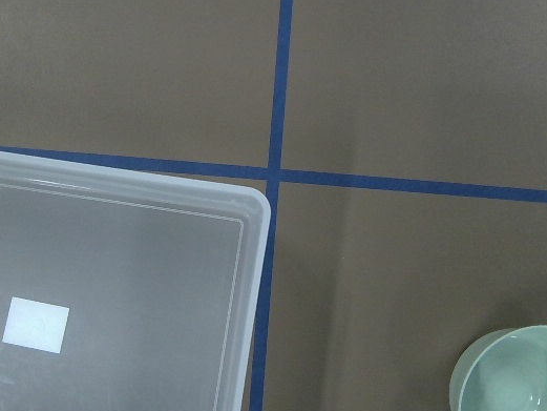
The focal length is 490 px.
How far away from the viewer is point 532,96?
0.395 m

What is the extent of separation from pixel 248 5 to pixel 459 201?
0.227 m

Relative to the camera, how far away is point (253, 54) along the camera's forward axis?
386mm

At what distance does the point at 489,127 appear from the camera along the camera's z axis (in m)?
0.392

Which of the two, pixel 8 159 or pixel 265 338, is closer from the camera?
pixel 8 159

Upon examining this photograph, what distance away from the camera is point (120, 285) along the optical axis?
0.368 metres

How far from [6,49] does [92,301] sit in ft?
0.686

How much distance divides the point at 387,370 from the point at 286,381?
0.078 m

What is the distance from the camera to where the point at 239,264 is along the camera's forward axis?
37.4 cm

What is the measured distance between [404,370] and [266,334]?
10.9cm

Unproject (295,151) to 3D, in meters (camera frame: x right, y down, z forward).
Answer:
(0.017, -0.042, 0.383)

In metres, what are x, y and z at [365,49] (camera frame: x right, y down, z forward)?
(0.073, -0.123, 0.391)

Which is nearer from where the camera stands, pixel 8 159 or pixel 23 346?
pixel 8 159

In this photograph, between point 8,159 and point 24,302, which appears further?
point 24,302

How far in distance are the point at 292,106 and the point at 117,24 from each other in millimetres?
154

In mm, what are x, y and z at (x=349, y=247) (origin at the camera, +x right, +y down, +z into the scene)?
(58, 32, 380)

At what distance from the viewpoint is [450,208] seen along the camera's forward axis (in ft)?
1.266

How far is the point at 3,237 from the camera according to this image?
366 millimetres

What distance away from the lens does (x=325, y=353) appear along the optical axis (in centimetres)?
37.3

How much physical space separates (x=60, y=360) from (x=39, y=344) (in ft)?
0.065

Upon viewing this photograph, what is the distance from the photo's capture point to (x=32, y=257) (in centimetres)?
36.6
